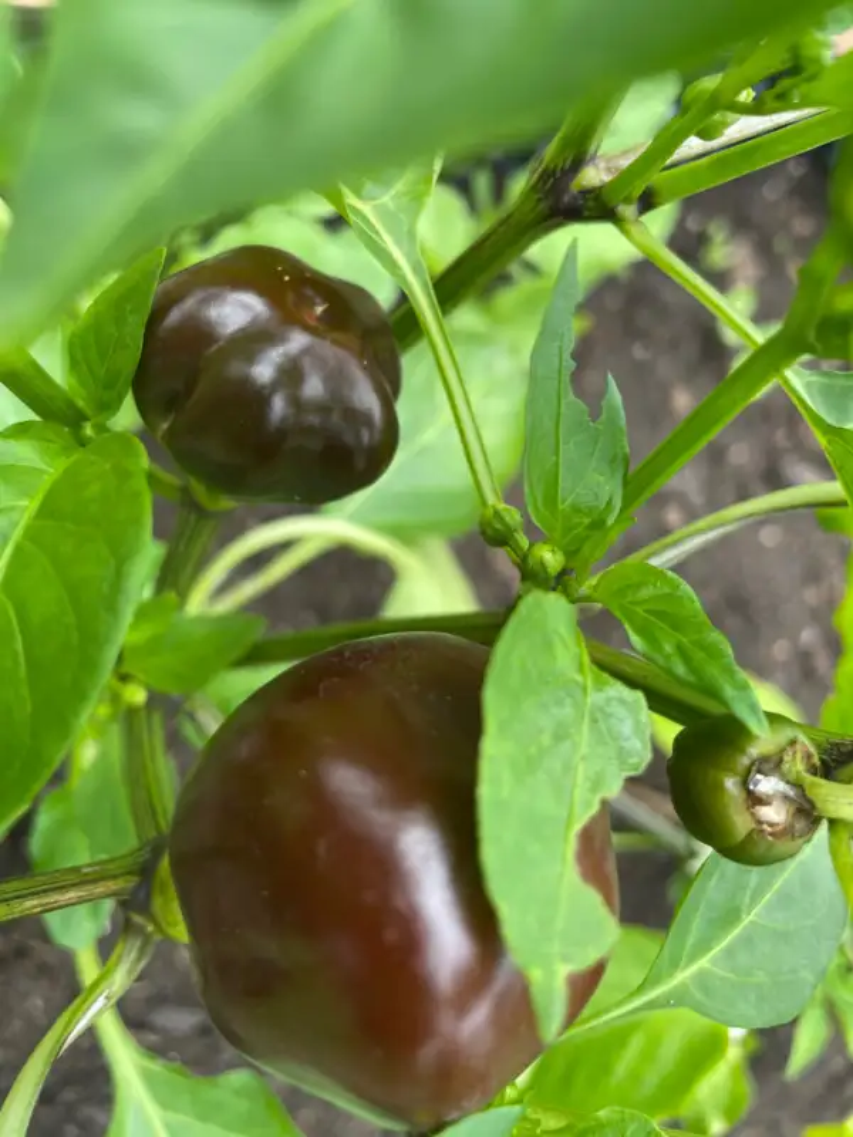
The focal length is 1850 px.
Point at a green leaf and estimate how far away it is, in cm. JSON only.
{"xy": [550, 793], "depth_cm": 25.8}
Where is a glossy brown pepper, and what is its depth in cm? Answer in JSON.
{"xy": [361, 886], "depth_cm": 27.9}
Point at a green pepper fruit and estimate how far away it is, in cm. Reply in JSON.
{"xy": [744, 788], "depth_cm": 28.1}
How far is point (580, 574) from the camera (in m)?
0.305
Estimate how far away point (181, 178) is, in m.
0.172
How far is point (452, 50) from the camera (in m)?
0.175
